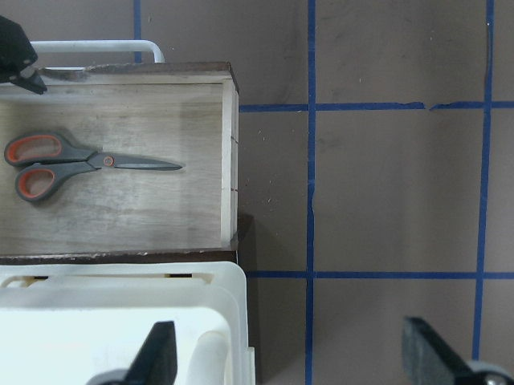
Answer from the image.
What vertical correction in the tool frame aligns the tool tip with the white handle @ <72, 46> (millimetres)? Up: 186 mm.
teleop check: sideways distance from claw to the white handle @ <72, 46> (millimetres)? Left: 207 mm.
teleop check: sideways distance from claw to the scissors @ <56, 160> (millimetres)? Left: 239 mm.
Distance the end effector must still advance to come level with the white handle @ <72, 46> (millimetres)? About 243 mm.
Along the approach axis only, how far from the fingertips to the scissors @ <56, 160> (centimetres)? About 26.0 cm.
